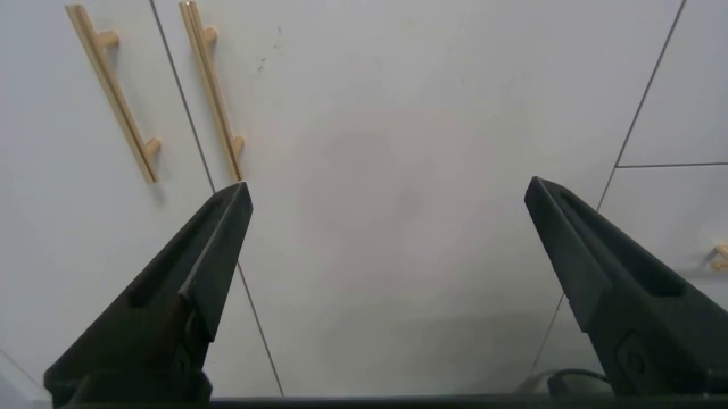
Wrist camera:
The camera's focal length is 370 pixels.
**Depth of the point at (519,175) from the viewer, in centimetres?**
The point at (519,175) sits about 34.6 cm away.

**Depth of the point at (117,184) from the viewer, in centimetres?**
The point at (117,184) sits about 34.4 cm away.

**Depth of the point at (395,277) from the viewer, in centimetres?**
The point at (395,277) sits about 43.0 cm away.

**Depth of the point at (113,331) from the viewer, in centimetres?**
The point at (113,331) sits about 7.4 cm away.

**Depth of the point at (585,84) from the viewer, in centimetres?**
The point at (585,84) sits about 29.3 cm away.

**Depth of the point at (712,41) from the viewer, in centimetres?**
The point at (712,41) sits about 27.6 cm away.

